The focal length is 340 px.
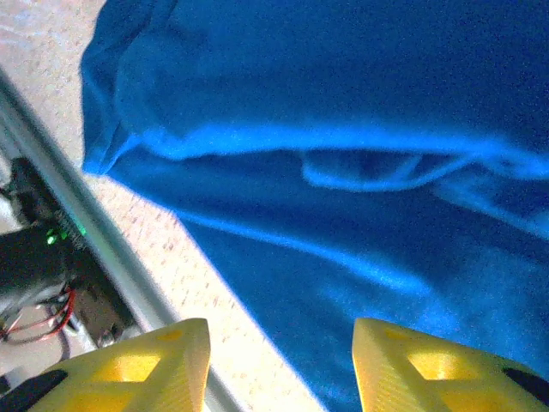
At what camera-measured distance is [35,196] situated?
295 millimetres

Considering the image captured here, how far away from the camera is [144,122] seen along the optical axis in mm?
144

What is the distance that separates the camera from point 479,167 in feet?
0.32

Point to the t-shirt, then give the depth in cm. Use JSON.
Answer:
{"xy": [343, 172], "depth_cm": 11.1}

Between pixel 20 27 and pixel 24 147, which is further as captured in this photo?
pixel 24 147

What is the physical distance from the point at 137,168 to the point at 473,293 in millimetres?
167

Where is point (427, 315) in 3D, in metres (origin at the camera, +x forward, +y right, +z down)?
(0.117, 0.053, 0.037)

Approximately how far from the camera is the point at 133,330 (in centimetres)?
26.0

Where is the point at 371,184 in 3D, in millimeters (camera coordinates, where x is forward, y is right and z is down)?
(110, 31, -8)

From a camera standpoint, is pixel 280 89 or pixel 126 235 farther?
pixel 126 235

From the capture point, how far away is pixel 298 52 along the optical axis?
0.11 metres

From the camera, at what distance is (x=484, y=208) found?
0.10 meters

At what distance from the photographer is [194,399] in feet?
0.26

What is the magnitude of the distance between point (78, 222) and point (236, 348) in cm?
17.7

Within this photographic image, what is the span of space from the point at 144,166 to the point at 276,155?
0.08 metres

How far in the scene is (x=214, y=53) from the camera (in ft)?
0.44

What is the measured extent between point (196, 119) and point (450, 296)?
11.0cm

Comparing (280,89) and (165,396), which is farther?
(280,89)
